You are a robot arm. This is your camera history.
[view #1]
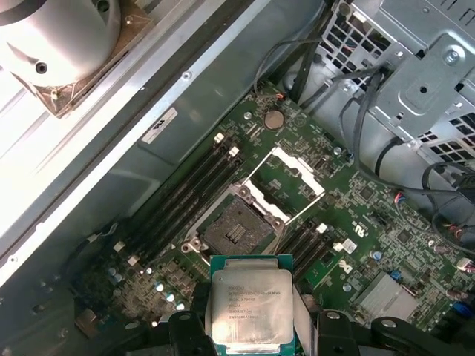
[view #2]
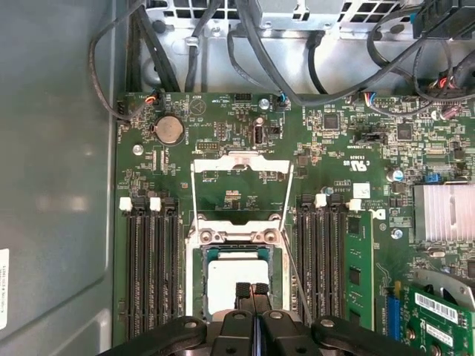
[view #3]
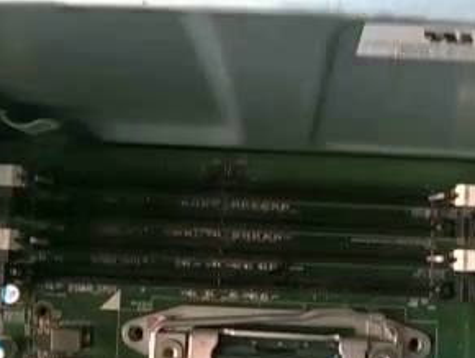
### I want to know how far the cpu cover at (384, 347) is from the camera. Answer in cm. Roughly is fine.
Roughly 21cm from the viewpoint.

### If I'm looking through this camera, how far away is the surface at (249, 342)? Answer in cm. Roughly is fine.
Approximately 21cm.

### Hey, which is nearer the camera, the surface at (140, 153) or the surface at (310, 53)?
Closer: the surface at (310, 53)

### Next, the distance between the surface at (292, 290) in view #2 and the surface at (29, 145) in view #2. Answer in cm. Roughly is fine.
I get 19cm.

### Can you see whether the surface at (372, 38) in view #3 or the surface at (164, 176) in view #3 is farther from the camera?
The surface at (164, 176) in view #3 is the more distant one.

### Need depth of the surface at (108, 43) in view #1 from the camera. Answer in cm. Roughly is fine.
It's about 32cm away.

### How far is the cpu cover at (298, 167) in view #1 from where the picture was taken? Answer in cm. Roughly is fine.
Looks like 31cm.

